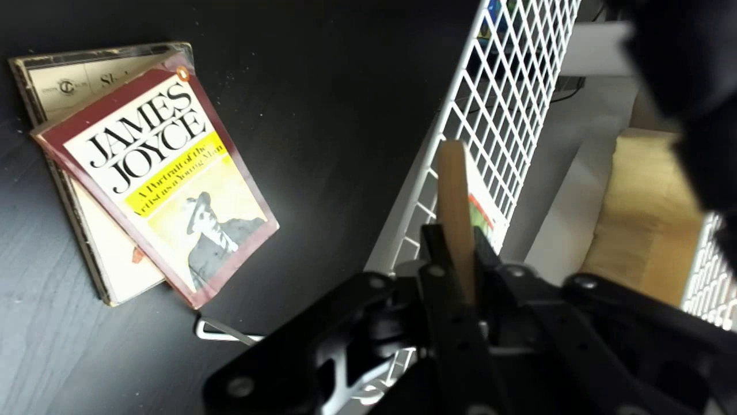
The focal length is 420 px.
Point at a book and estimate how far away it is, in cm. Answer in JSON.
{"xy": [141, 143], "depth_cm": 29.2}
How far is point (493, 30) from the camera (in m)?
0.35
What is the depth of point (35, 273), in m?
0.28
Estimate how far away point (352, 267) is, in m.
0.60
